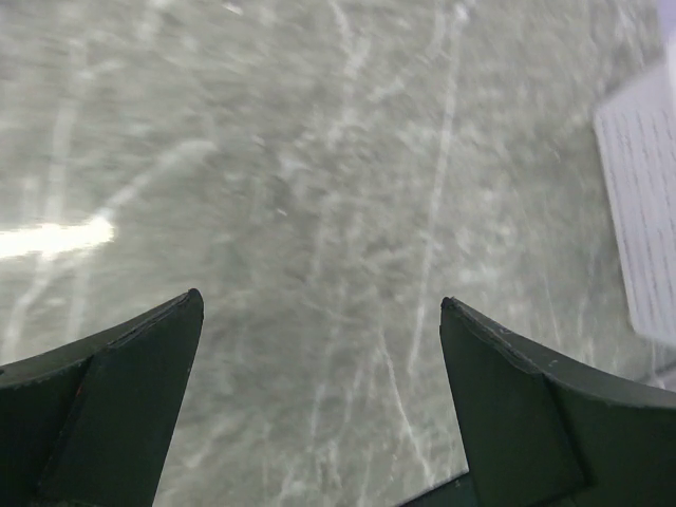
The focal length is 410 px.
- farther from camera (point 302,353 vs point 576,318): point 576,318
- point 270,376 depth estimate: 0.304 metres
- measured depth of point 233,344: 0.294 metres
